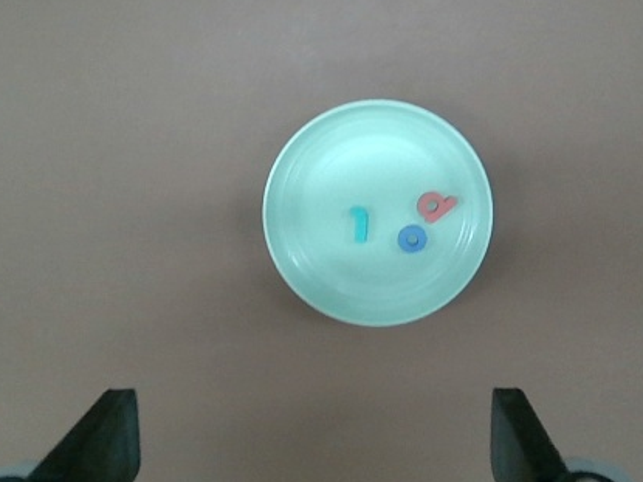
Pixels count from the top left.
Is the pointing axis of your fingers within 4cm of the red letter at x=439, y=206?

no

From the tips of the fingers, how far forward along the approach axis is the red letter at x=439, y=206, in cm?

37.1cm

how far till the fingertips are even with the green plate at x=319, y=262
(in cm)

37.2cm

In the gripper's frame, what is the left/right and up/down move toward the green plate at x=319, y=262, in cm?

left 2.2cm, down 4.8cm

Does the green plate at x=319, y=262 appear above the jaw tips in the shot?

yes

